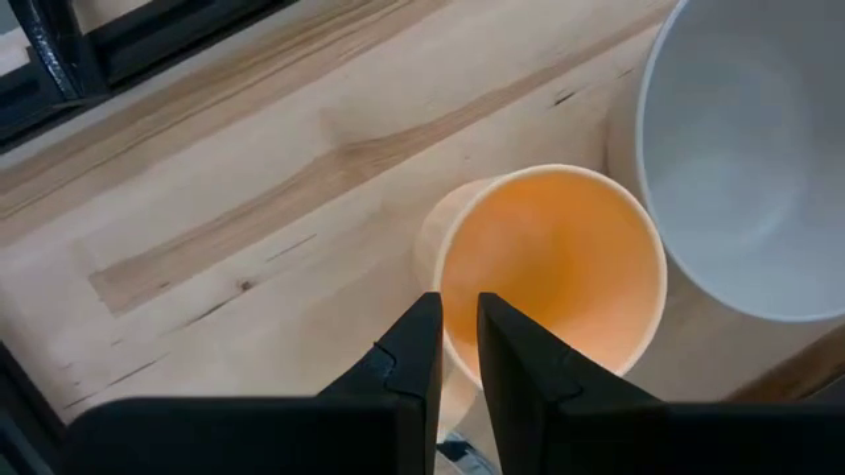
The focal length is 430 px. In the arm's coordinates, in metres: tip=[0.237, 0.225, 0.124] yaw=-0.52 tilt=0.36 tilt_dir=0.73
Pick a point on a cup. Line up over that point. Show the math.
Cup: at (538, 236)
Going straight down, the gripper lands at: (418, 275)
Offset right in the picture ≈ 0.058 m
Offset up in the picture ≈ 0.021 m
Picture right, in the arm's axes = (cos(yaw), sin(yaw)) = (cos(-0.52), sin(-0.52)) = (0.868, -0.497)
Picture up, in the arm's axes = (-sin(yaw), cos(yaw)) = (0.497, 0.868)
Move = offset right × picture right + offset up × picture up = 0.058 × (0.868, -0.497) + 0.021 × (0.497, 0.868) = (0.061, -0.011) m
Goal = tip + move = (0.237, 0.225) + (0.061, -0.011) = (0.298, 0.214) m
Distance to move = √(0.061² + (-0.011)²) = 0.062 m
Lined up before moving (within 0.02 m)? 0.062 ≥ 0.02, so no
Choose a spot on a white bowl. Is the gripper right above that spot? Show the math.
White bowl: at (726, 145)
Going straight down, the gripper lands at: (418, 275)
Offset right in the picture ≈ 0.182 m
Offset up in the picture ≈ 0.074 m
Picture right, in the arm's axes = (cos(yaw), sin(yaw)) = (cos(-0.52), sin(-0.52)) = (0.868, -0.497)
Picture up, in the arm's axes = (-sin(yaw), cos(yaw)) = (0.497, 0.868)
Move = offset right × picture right + offset up × picture up = 0.182 × (0.868, -0.497) + 0.074 × (0.497, 0.868) = (0.195, -0.026) m
Goal = tip + move = (0.237, 0.225) + (0.195, -0.026) = (0.432, 0.199) m
Distance to move = √(0.195² + (-0.026)²) = 0.197 m
Lined up (within 0.02 m)? 0.197 ≥ 0.02, so no
